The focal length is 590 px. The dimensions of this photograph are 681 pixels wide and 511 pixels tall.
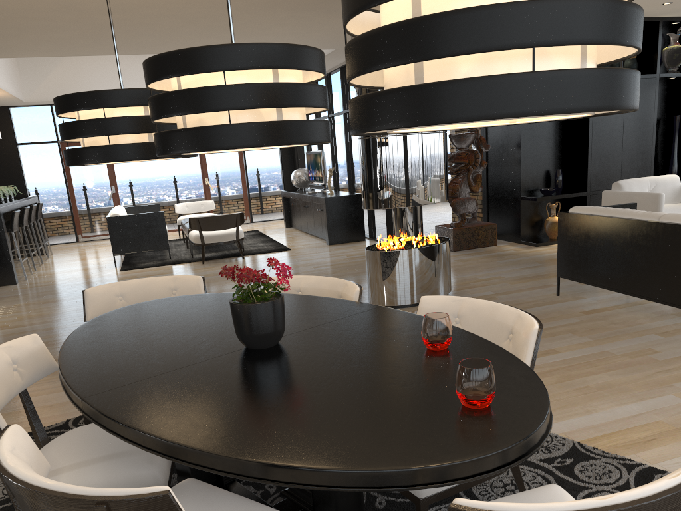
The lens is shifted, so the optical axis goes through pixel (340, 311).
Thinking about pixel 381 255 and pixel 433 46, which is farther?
pixel 381 255

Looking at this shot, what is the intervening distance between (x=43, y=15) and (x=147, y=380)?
4.81m

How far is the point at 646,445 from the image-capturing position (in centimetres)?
266

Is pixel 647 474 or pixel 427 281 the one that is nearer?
pixel 647 474

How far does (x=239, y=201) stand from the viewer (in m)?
13.1

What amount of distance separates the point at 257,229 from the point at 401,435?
10795 mm

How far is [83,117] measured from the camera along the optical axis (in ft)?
7.55

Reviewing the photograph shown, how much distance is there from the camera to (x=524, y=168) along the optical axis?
7.75 m

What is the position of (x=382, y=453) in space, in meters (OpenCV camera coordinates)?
(0.09, 0.30, 1.24)

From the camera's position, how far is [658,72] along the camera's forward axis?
7.65m

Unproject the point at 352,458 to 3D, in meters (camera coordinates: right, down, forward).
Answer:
(0.02, 0.31, 1.23)

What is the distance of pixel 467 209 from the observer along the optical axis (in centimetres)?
781

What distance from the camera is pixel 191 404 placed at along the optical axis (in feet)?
5.14

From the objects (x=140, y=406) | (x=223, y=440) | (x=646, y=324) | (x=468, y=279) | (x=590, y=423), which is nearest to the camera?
(x=223, y=440)

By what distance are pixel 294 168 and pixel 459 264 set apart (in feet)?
23.7

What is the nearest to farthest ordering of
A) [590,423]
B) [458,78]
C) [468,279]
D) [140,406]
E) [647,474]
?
[458,78]
[140,406]
[647,474]
[590,423]
[468,279]

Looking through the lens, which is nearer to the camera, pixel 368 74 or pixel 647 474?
pixel 368 74

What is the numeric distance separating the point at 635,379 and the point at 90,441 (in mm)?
2887

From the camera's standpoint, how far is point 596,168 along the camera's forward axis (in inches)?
303

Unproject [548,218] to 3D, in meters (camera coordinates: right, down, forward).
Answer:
(2.77, -1.24, 7.82)

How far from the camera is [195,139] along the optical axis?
158 cm

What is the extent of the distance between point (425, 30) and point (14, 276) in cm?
836

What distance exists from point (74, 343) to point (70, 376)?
0.39 meters
